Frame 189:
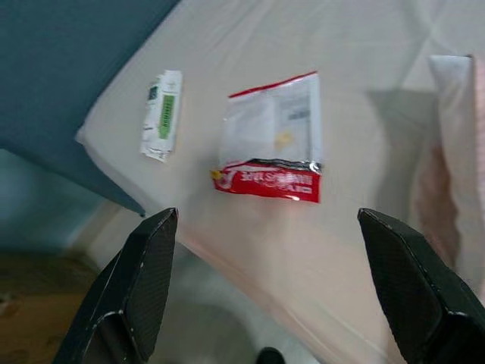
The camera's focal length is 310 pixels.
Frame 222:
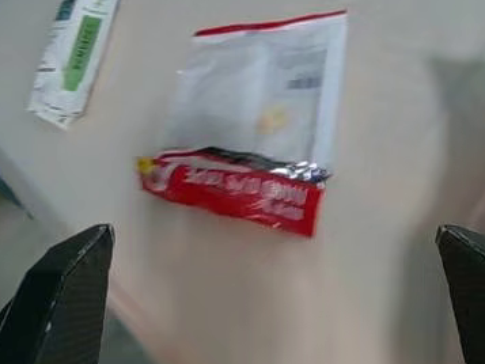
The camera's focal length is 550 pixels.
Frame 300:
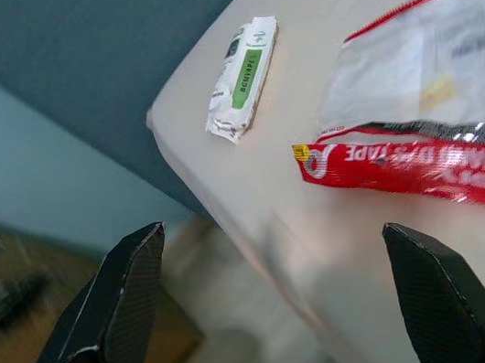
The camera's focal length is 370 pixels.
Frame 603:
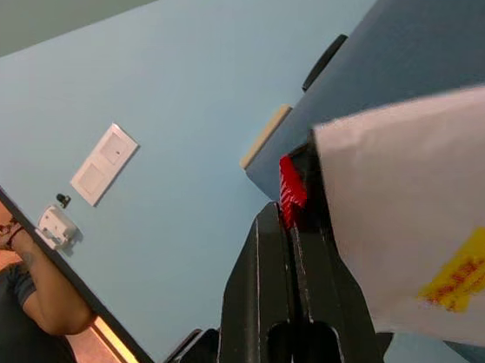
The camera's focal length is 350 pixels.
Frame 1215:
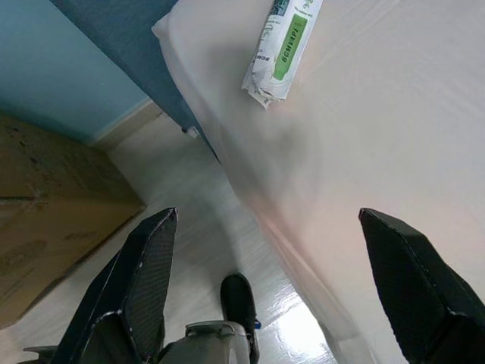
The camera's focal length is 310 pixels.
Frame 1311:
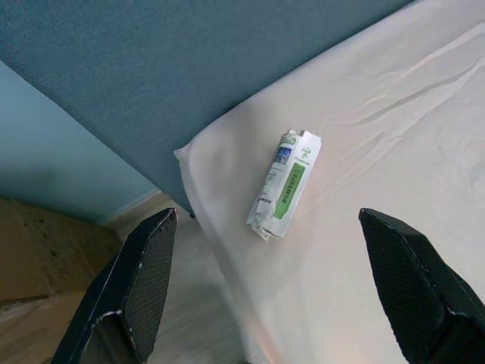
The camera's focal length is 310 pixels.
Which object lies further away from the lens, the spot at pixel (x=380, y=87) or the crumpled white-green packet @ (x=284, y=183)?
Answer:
spot at pixel (x=380, y=87)
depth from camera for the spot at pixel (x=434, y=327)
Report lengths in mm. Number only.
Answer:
68
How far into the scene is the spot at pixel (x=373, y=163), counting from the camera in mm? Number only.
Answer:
360
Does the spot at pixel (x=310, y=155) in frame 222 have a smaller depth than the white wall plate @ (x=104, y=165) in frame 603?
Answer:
yes
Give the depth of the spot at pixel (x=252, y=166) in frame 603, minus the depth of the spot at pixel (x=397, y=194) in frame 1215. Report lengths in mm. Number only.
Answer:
354
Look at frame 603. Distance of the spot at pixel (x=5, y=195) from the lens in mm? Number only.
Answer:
841
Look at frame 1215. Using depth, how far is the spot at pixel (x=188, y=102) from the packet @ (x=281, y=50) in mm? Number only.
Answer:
126
